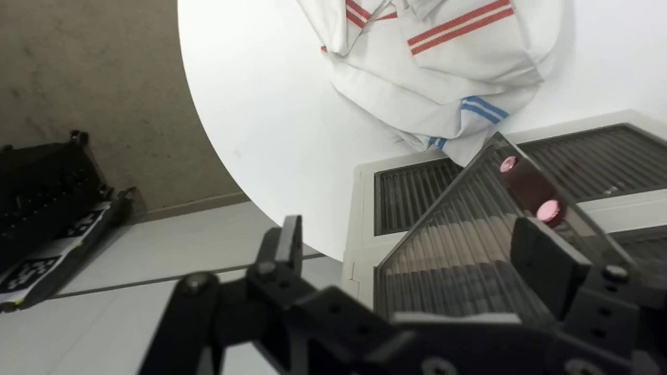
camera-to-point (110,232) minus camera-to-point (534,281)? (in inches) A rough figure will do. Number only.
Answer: 58
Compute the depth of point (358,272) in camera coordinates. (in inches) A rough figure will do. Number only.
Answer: 17
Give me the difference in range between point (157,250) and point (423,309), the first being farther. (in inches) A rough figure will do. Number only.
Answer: 41
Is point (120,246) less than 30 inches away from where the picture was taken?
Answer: no
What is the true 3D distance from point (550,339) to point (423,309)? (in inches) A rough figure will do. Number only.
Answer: 12
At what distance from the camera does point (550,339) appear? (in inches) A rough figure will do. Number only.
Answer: 3
